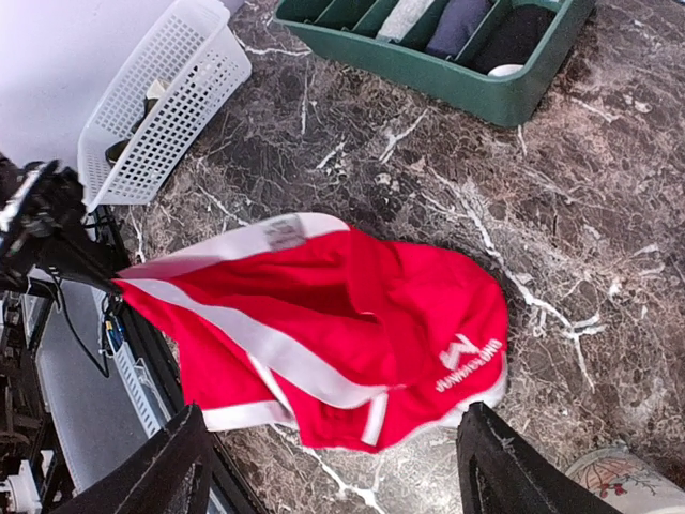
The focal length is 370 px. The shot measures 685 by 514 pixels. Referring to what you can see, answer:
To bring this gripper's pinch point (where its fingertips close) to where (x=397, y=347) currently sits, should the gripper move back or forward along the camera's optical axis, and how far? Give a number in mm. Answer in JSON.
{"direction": "forward", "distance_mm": 157}

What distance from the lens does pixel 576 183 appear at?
0.811ft

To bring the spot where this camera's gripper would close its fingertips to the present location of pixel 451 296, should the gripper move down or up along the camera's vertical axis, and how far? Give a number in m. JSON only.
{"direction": "up", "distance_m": 0.024}

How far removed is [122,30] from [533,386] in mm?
778

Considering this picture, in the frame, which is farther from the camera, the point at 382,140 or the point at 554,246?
the point at 382,140

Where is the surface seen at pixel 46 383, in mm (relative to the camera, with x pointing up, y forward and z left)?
(-308, 666, 695)

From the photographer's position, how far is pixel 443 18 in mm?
273

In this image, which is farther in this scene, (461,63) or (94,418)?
(94,418)

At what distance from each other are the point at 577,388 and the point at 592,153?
0.614 ft

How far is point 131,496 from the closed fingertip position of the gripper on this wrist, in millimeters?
57

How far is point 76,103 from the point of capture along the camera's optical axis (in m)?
0.53

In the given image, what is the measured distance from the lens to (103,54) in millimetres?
505

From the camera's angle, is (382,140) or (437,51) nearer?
(437,51)

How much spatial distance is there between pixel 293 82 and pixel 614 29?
381 mm

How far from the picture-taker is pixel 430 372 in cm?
25.1

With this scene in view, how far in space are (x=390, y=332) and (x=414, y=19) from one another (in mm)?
280

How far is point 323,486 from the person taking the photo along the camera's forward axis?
297mm

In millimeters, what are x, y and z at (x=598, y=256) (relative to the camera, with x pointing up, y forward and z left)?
(1, 228, -202)

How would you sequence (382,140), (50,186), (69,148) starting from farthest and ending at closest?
(69,148), (382,140), (50,186)

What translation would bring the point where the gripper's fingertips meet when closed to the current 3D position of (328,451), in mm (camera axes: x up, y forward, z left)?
(-125, 210, 5)

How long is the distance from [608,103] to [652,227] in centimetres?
11.6

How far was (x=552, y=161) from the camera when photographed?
260 millimetres

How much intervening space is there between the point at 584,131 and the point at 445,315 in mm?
200

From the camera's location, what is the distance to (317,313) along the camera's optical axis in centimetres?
27.9

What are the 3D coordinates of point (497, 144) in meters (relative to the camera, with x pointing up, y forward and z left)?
(0.098, 0.287, -0.143)

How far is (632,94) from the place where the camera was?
227 millimetres

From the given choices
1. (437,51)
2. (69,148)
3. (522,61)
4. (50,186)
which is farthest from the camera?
(69,148)
